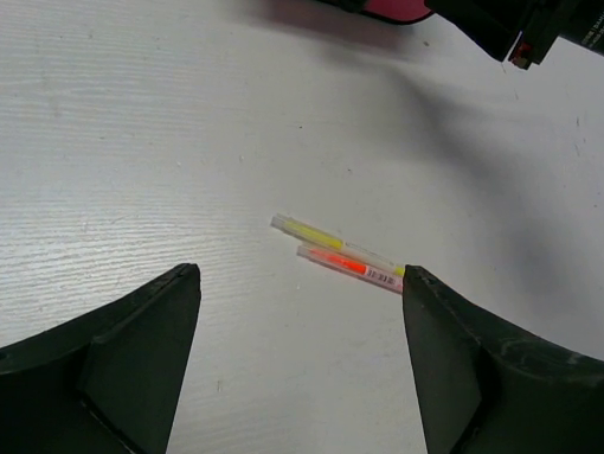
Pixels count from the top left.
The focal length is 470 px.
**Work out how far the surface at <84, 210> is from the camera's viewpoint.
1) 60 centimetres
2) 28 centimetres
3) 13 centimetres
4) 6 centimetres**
2

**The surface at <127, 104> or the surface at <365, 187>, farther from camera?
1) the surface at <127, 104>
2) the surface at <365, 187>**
2

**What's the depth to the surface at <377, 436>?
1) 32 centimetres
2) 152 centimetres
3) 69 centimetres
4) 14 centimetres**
1

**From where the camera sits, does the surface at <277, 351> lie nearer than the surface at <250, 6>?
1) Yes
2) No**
1

